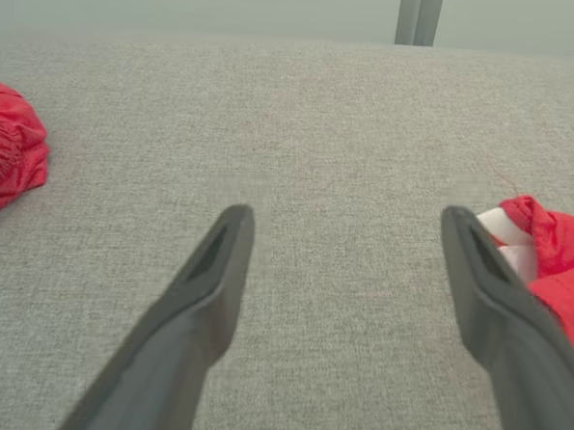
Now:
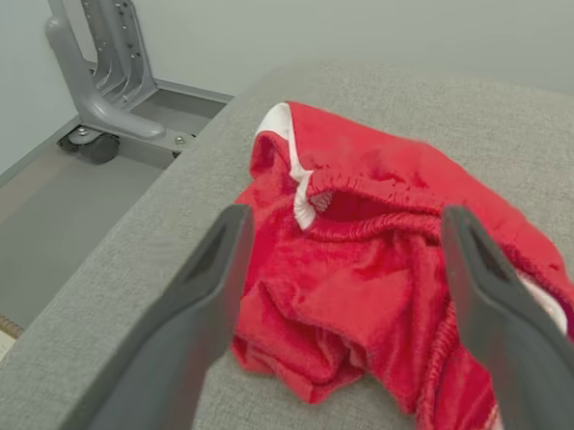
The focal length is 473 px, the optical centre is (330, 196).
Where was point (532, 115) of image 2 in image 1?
[117, 43]
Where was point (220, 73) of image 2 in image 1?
out of view
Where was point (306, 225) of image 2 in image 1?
out of view
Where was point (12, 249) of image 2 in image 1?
out of view
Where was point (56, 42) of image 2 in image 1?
out of view
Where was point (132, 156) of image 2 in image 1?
out of view
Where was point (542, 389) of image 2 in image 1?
on the gripper
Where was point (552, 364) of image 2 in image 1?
on the gripper
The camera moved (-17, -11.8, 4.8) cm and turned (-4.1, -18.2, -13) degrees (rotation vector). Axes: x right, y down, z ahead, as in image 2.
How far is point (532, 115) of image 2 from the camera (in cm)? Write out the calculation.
In image 1: (117, 43)
Lens distortion: small
With the camera's turn undone = (117, 43) rotated by (4.1, 18.2, 13) degrees = (316, -8)
Disparity in x = 316 - 532 = -216 px
Pixels from centre = 316 - 330 = -14 px
Depth = (focal length * move right - pixels from centre * move ahead) / disparity = (473 * (-17) - (-14) * 4.8) / (-216) = (-8041 - (-67.2)) / (-216) = -7973.8 / (-216) = 36.9 cm
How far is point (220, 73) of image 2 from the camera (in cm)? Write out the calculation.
In image 1: out of view, so can't triangulate
Estimated depth: about 83.8 cm
